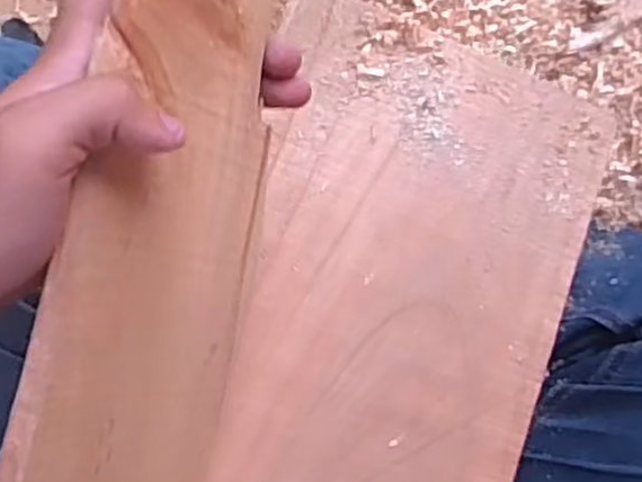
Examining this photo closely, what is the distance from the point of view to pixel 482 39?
592 millimetres

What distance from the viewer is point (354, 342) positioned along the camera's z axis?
39.6 centimetres

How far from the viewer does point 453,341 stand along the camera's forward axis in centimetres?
40.8

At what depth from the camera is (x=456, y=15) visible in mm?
588

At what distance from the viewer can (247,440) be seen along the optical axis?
0.38m

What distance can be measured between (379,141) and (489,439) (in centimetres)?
17.0

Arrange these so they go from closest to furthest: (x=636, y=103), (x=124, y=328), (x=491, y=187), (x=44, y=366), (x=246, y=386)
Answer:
(x=44, y=366)
(x=124, y=328)
(x=246, y=386)
(x=491, y=187)
(x=636, y=103)

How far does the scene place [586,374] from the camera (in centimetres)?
41.7

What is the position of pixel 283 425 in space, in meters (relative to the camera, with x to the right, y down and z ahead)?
(-0.019, 0.093, 0.384)

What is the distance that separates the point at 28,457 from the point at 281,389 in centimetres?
15.2

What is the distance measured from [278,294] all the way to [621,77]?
1.152 feet

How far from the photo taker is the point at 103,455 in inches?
11.30

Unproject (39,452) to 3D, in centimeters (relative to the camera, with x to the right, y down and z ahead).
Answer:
(-9.5, 7.2, 25.9)

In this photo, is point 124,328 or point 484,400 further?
point 484,400

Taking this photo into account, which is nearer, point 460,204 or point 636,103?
point 460,204

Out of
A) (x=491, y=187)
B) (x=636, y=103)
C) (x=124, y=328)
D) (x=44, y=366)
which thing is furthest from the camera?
(x=636, y=103)

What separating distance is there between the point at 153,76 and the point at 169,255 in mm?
66

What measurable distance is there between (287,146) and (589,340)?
196 millimetres

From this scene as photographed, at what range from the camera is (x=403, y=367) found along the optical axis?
0.40 meters

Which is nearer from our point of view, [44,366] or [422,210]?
[44,366]

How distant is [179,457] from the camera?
33.2 centimetres

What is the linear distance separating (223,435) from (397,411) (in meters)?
0.09

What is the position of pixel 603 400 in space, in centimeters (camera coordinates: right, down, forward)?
(15.5, 8.7, 41.3)
